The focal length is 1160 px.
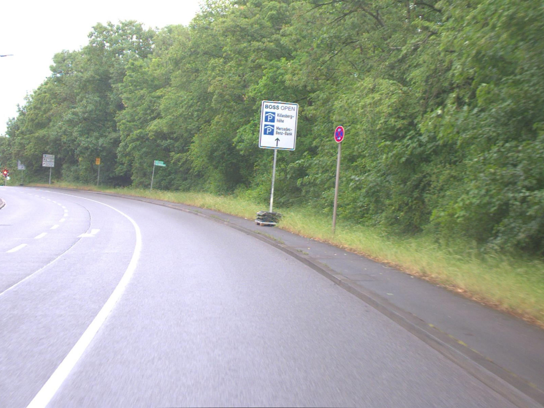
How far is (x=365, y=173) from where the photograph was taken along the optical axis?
1478 inches

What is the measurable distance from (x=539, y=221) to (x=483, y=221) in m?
2.60

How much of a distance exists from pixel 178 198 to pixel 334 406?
69.6 m

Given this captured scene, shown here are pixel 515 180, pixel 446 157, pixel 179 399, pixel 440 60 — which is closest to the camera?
pixel 179 399

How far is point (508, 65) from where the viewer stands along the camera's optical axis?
79.6 ft

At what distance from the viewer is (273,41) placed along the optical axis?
51.8 m

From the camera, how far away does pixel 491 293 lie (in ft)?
48.7

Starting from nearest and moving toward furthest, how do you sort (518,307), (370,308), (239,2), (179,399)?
(179,399)
(518,307)
(370,308)
(239,2)

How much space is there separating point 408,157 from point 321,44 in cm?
1337

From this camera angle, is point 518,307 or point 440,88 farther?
point 440,88

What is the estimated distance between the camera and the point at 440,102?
27.9 meters

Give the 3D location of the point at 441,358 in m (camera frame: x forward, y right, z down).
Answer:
(10.36, 1.50, 1.36)

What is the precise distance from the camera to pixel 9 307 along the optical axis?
14.0m

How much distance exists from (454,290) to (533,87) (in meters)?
6.86

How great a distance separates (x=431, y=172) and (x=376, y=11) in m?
6.47

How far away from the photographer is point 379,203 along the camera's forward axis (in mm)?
35803

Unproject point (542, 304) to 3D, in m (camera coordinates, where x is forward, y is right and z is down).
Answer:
(12.98, 3.00, 1.10)

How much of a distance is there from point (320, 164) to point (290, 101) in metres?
4.42

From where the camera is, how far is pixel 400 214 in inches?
1224

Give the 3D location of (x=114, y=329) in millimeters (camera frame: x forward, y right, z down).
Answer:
(12139, -1649, 1303)

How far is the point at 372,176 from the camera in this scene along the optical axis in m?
35.3

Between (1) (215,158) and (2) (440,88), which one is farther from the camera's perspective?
(1) (215,158)

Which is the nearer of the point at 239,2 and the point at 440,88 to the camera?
the point at 440,88
